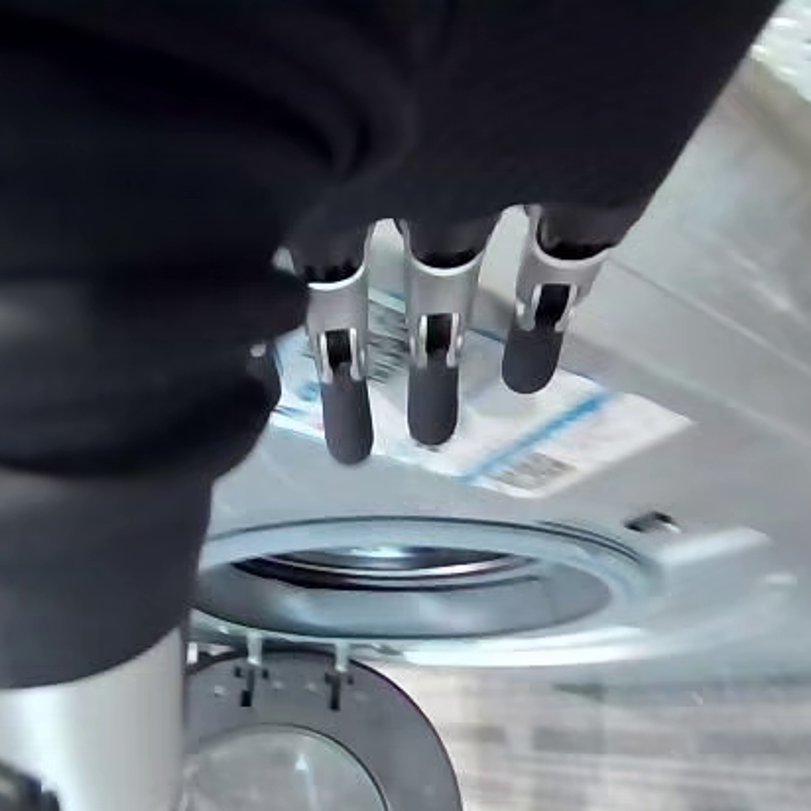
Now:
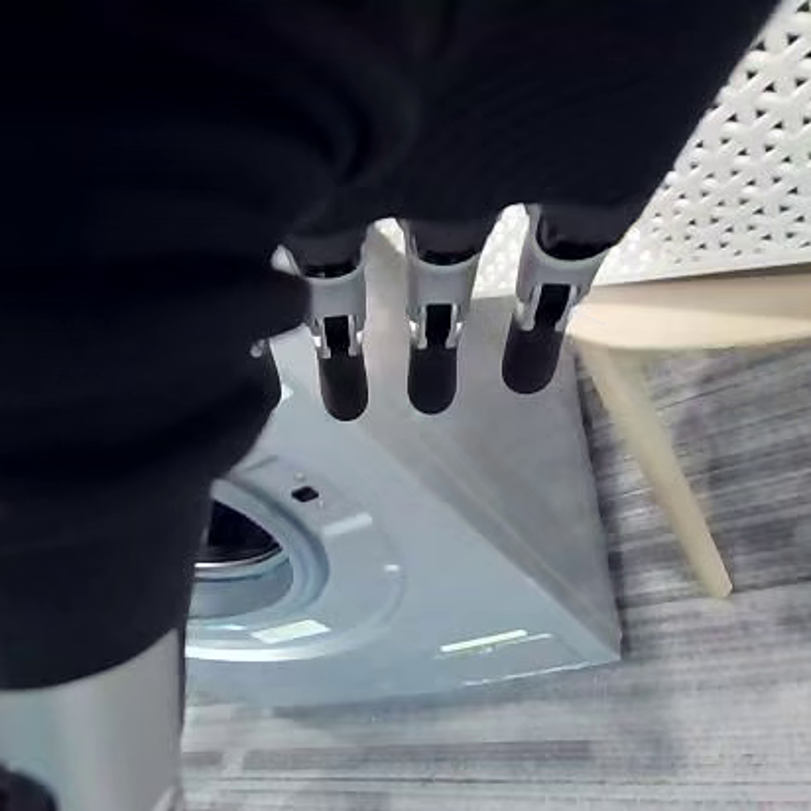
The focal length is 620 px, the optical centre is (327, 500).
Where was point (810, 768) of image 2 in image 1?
out of view
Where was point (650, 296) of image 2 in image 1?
out of view
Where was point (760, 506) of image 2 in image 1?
out of view
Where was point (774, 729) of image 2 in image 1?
out of view
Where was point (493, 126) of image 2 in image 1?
on the gripper
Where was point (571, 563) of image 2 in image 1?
out of view
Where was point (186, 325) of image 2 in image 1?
on the gripper
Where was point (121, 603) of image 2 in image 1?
on the gripper
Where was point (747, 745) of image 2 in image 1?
out of view
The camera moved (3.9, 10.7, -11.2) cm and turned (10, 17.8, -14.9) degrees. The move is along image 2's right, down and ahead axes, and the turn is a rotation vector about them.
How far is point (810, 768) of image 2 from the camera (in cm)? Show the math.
In image 1: out of view, so can't triangulate
Depth: about 48.7 cm
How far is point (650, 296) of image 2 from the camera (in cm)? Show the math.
In image 1: out of view, so can't triangulate
Depth: about 35.1 cm
